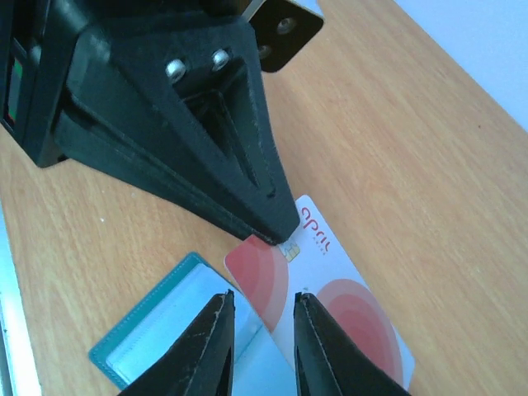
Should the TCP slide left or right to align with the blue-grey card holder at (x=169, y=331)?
Left.
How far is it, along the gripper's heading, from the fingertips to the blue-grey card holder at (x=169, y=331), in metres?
0.095 metres.
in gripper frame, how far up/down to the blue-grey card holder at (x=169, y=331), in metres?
Down 0.117 metres.
